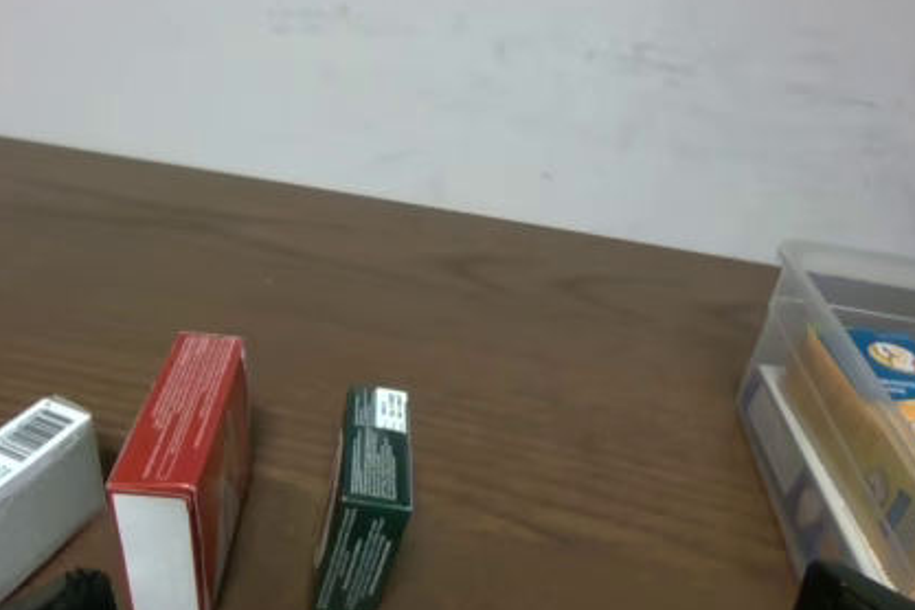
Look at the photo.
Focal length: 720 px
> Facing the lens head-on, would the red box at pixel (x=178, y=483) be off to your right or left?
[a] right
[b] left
a
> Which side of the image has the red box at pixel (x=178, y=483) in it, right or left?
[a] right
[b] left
b
